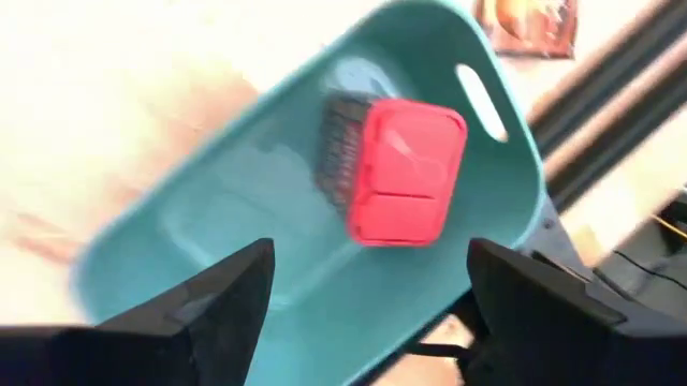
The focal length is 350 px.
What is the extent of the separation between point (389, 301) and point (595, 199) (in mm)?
228

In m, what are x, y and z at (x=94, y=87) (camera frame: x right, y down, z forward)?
(-0.135, -0.058, 0.189)

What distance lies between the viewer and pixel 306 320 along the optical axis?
246 millimetres

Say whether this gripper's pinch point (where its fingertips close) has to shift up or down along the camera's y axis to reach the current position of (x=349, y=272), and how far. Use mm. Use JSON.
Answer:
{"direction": "down", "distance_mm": 38}

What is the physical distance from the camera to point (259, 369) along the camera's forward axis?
0.210 m

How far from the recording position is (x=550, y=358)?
0.234ft

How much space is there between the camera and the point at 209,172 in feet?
0.709

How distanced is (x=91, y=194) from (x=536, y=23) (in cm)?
29.4

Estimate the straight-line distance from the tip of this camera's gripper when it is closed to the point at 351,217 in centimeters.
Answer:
5.6

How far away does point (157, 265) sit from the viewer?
192 mm

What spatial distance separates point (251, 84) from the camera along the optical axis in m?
0.208

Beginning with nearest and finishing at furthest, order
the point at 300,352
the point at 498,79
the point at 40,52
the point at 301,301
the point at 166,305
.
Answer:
1. the point at 166,305
2. the point at 498,79
3. the point at 40,52
4. the point at 300,352
5. the point at 301,301

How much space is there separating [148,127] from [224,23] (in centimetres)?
7.4

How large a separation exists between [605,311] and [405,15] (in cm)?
13.3

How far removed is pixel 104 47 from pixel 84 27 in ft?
0.039

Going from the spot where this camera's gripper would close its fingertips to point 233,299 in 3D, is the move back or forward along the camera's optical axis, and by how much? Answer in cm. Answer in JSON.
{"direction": "back", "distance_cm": 3.5}

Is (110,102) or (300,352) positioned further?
(300,352)

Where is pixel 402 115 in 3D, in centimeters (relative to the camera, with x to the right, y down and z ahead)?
(2.4, -3.3, 14.8)

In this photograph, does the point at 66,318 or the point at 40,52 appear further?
the point at 66,318

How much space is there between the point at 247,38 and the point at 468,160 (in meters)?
0.150

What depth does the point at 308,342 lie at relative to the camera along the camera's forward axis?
231mm

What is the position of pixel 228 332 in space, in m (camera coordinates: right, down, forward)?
(-0.024, 0.029, 0.072)

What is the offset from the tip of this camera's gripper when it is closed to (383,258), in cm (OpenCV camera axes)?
(1.7, 2.7, 13.6)

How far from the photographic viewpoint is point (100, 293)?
0.485 ft

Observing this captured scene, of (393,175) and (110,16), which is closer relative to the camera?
(393,175)

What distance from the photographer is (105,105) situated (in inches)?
7.59

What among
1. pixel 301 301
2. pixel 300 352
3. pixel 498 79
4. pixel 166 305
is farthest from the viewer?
pixel 301 301
